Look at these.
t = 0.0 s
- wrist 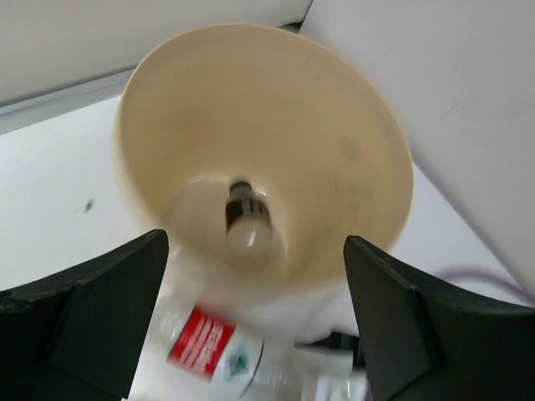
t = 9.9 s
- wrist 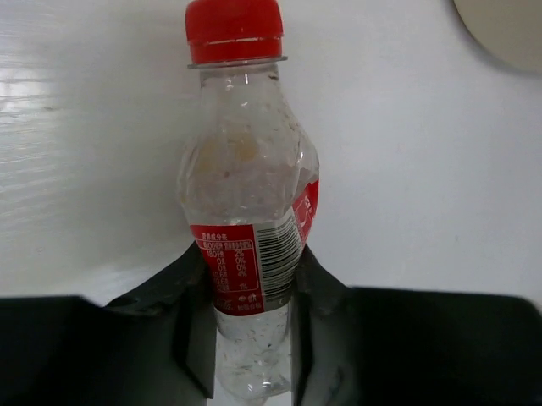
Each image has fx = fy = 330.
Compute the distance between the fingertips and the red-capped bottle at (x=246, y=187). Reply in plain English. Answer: Something like 55 mm.
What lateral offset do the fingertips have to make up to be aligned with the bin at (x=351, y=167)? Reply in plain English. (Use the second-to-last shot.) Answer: Approximately 91 mm to the right.
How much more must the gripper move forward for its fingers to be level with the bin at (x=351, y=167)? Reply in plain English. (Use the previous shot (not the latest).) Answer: 163 mm along the approach axis.
